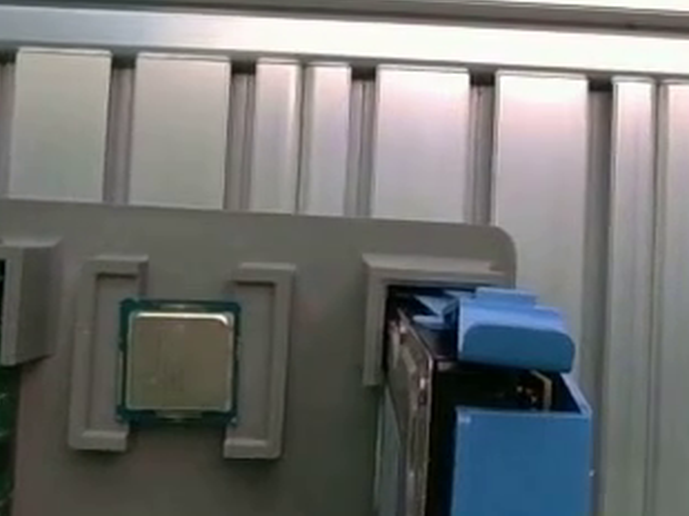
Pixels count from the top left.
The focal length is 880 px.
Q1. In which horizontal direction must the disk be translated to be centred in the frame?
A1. left

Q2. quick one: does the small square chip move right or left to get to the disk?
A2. right

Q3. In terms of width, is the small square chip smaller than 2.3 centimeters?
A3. nope

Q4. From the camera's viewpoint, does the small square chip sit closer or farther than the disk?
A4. farther

